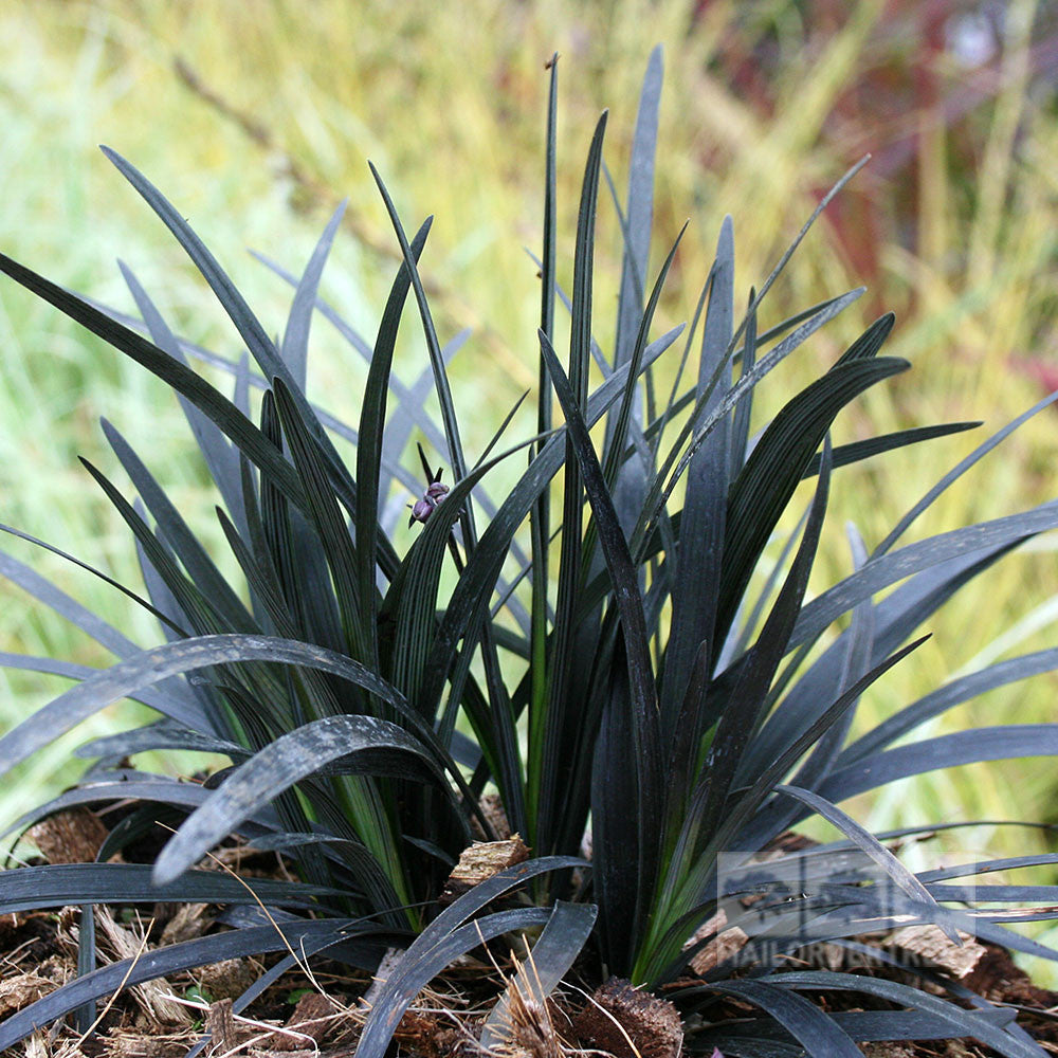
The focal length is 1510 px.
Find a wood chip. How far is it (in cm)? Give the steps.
Location: (940, 949)
Edge pixels: (892, 936), (980, 961)
Span in the image = sqrt((980 - 892)**2 + (961 - 936)**2) = 91 px
Physical span ~ 2.1 cm
Distance = focal length * physical span / span in the image = 1510 * 2.1 / 91 = 34.8 cm
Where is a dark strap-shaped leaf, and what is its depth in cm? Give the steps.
Location: (290, 770)
Edge pixels: (154, 863), (402, 730)
Span in the image = sqrt((402 - 154)**2 + (863 - 730)**2) = 281 px
Physical span ~ 4.5 cm
Distance = focal length * physical span / span in the image = 1510 * 4.5 / 281 = 24.2 cm
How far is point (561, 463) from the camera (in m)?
0.301
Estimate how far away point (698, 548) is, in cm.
30.7
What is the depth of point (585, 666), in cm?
33.2
